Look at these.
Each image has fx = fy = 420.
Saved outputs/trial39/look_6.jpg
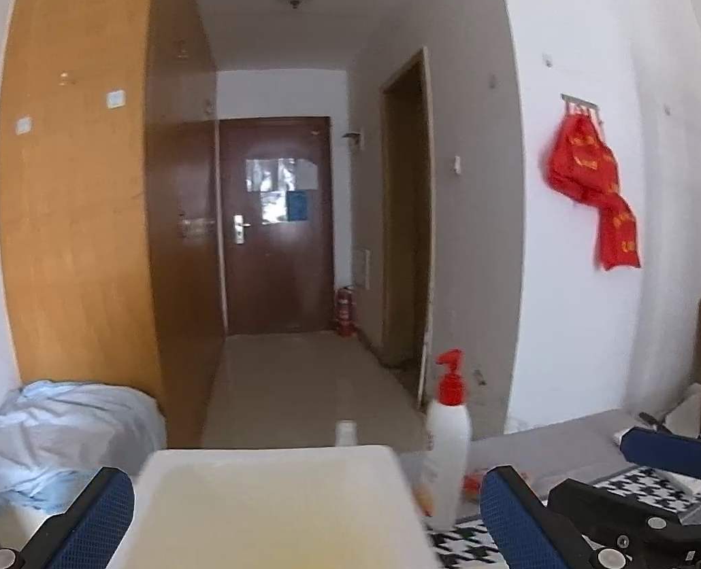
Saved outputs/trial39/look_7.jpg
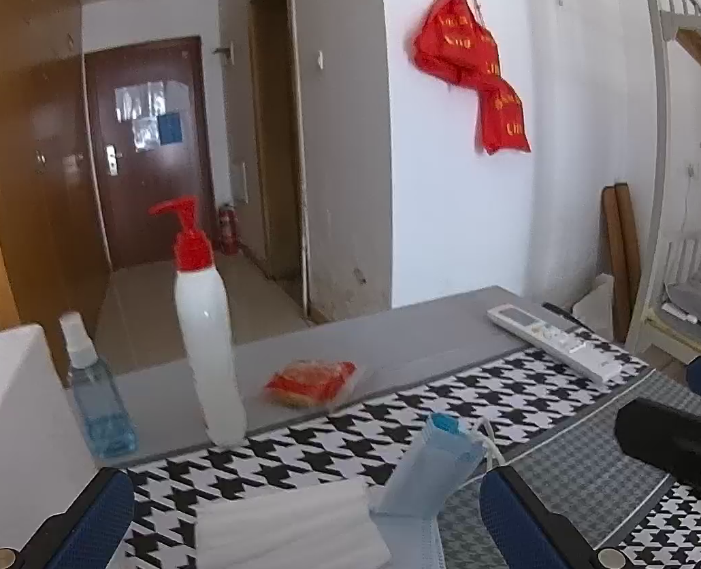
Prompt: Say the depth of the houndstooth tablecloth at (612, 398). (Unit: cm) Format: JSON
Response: {"value_cm": 37}

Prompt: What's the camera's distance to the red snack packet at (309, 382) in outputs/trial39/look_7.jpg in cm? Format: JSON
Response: {"value_cm": 37}

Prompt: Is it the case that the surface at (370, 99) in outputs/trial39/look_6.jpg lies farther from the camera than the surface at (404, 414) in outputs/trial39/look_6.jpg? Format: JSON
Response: {"value": true}

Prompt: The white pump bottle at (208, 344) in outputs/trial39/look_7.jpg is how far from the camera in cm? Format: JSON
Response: {"value_cm": 29}

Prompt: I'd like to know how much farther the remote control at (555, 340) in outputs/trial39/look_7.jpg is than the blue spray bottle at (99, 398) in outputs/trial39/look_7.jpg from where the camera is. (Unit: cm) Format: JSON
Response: {"value_cm": 16}

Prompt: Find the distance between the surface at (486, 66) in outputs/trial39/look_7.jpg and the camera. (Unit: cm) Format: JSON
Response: {"value_cm": 124}

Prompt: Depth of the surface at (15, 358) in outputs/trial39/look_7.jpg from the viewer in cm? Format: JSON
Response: {"value_cm": 14}

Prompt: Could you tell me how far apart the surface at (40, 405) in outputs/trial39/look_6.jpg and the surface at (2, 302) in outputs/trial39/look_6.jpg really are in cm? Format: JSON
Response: {"value_cm": 40}

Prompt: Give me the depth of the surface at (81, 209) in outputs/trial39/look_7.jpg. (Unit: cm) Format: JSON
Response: {"value_cm": 239}

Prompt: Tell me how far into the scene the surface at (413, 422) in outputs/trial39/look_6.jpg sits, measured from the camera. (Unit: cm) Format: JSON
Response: {"value_cm": 218}

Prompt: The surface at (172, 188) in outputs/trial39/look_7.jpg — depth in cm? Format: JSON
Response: {"value_cm": 341}

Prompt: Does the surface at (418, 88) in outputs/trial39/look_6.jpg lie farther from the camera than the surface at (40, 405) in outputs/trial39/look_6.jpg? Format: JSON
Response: {"value": true}

